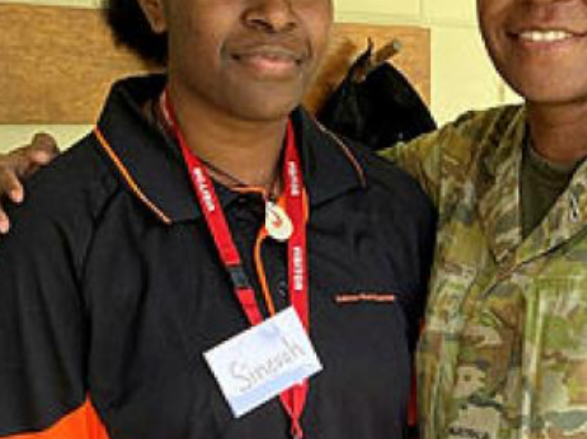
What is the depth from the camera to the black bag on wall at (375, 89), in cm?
151.7
